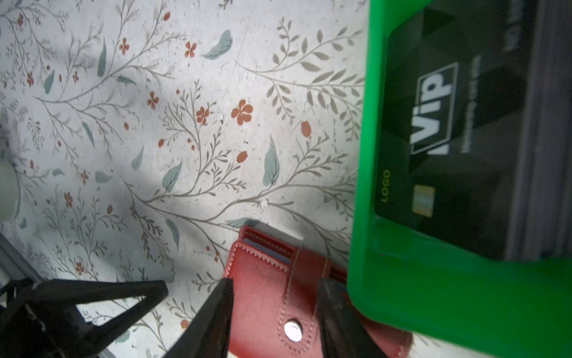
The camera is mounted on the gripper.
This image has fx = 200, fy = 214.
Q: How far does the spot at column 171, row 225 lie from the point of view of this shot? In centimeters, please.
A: 17.4cm
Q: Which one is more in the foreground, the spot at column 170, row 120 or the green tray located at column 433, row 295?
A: the green tray located at column 433, row 295
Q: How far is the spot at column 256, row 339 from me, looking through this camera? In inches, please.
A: 4.7in
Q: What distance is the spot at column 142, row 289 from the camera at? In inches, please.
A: 6.2in
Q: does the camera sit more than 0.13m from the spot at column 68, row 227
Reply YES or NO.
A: YES
